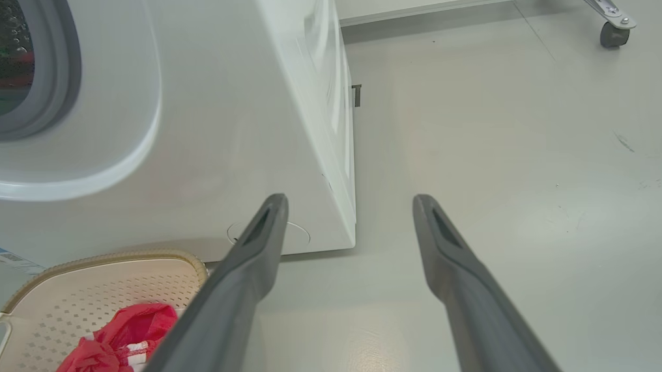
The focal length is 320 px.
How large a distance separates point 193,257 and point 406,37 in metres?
0.77

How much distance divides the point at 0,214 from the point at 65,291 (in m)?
0.12

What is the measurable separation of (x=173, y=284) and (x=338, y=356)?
240 millimetres

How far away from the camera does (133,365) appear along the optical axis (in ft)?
1.24

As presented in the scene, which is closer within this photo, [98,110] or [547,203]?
[98,110]

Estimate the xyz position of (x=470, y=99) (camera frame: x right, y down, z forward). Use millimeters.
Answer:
(286, -178, 661)

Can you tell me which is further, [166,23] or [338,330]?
[338,330]

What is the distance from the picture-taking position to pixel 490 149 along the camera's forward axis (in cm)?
56.9

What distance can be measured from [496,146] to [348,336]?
1.362ft

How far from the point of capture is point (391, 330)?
1.351 feet

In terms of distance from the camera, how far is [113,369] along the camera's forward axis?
355 mm

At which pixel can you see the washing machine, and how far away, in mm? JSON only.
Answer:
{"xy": [234, 70], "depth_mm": 246}

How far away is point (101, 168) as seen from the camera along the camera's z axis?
1.133 feet

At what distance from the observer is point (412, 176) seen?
0.57m

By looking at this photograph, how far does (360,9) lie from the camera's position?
30.57 inches

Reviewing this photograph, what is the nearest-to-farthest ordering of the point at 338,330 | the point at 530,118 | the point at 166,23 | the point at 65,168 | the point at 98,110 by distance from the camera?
the point at 166,23, the point at 98,110, the point at 65,168, the point at 338,330, the point at 530,118

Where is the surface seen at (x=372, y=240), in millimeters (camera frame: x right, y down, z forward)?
(65, 86, 502)

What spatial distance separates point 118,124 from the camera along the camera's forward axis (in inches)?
11.93
